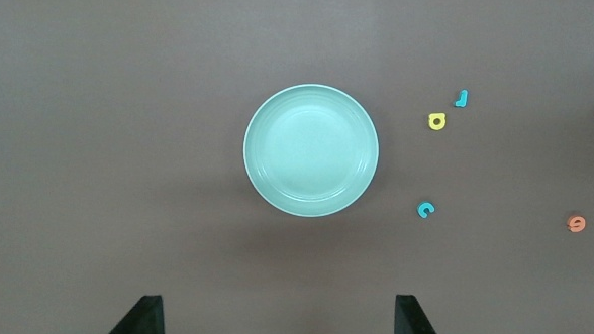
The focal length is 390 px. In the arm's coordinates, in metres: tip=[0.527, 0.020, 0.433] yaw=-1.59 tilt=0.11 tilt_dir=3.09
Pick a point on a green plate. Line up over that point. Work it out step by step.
Green plate: at (309, 141)
Where the gripper would land: (299, 139)
Error right in the image ~ 0.015 m
Error up in the image ~ -0.003 m
Image right, in the arm's axes = (cos(yaw), sin(yaw)) = (cos(-1.59), sin(-1.59)) = (-0.019, -1.000)
Image up, in the arm's axes = (-sin(yaw), cos(yaw)) = (1.000, -0.019)
Move = error right * image right + error up * image up = 0.015 * (-0.019, -1.000) + (-0.003) * (1.000, -0.019) = (-0.003, -0.015) m
New position = tip + move = (0.527, 0.020) + (-0.003, -0.015) = (0.524, 0.005) m
Length of the move = sqrt((-0.003)**2 + (-0.015)**2) = 0.015 m
Already lined up (within 0.02 m)? 0.015 < 0.02, so yes
